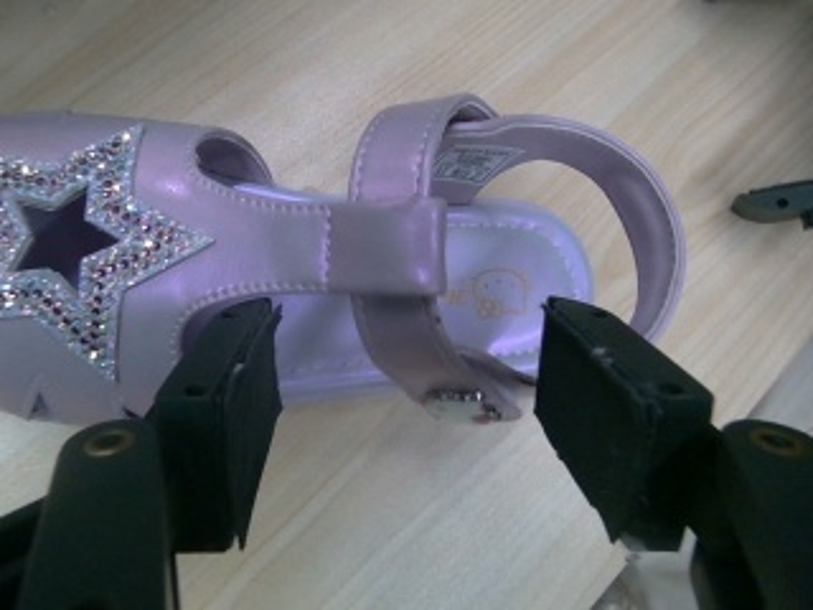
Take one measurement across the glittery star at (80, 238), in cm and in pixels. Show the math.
True span ≈ 3.8 cm
Opposite edges: (66, 343), (93, 147)
Span in the image = sqrt((93 - 66)^2 + (343 - 147)^2) = 198 px
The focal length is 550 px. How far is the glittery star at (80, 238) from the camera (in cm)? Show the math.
Depth = focal length * true span / span in the image = 550 * 3.8 / 198 = 10.6 cm
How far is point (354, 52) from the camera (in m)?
0.166
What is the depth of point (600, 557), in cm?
17.0
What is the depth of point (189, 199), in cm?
10.6
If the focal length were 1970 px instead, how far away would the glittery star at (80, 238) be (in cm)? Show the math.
Depth = focal length * true span / span in the image = 1970 * 3.8 / 198 = 37.8 cm
